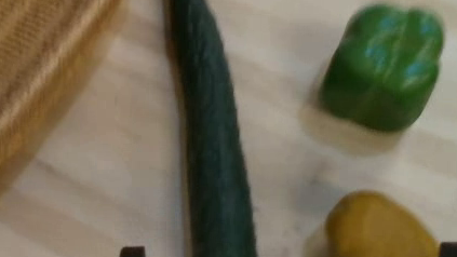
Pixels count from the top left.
Answer: to be horizontally centred in the photo, the pepper at [380, 76] moves left.
Sliding the pepper at [380, 76] over to the potato at [384, 254] would move it in the image in this vertical direction: down.
the way the potato at [384, 254] has to move sideways to be horizontally centred in the shot: left.
